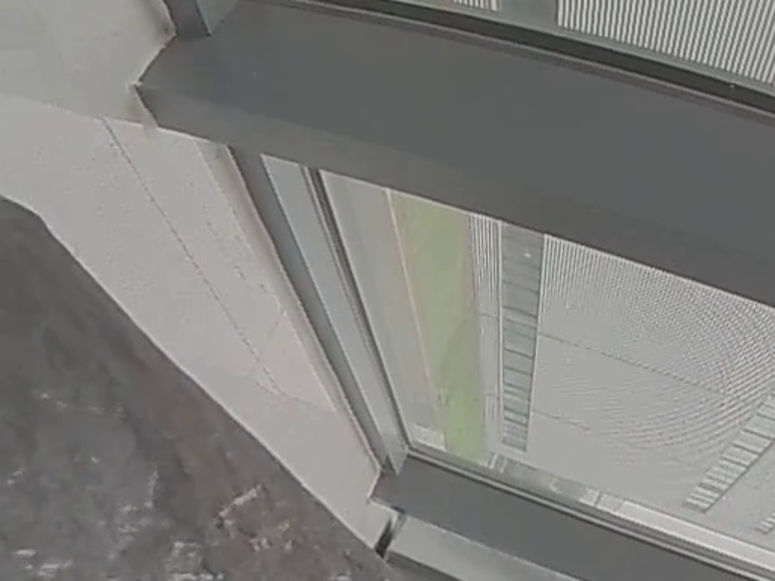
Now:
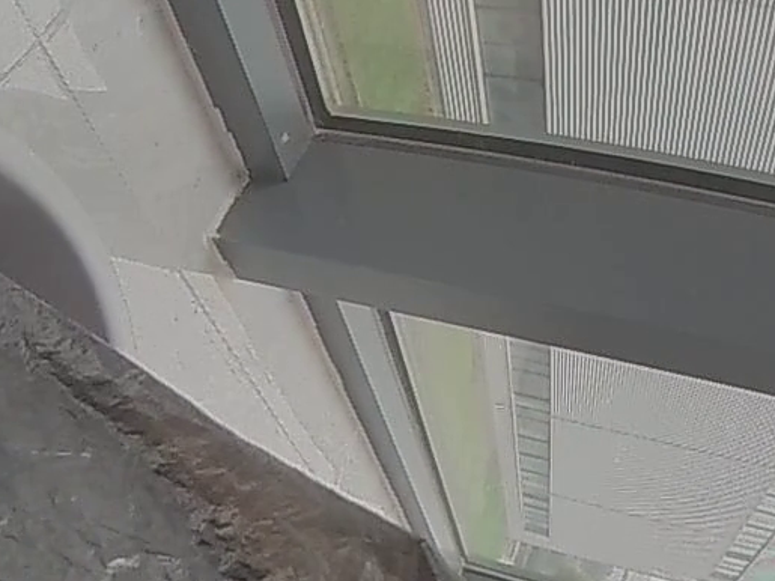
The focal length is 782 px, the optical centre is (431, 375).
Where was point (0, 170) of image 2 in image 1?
out of view
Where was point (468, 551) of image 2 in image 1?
[410, 429]
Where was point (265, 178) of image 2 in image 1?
[189, 32]
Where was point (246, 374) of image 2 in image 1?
[170, 223]
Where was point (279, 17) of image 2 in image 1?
out of view
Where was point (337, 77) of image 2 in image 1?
out of view
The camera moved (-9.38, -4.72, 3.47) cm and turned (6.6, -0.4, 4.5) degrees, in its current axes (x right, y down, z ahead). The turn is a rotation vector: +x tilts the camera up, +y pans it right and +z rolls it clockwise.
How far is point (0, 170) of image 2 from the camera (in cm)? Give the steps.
Same point in image 1: out of view, so can't triangulate
Depth by eye ~ 18.5 cm
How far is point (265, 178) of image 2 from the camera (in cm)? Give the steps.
Same point in image 1: (189, 32)
Lens distortion: too large to triangulate
Depth by eye ~ 69.2 cm
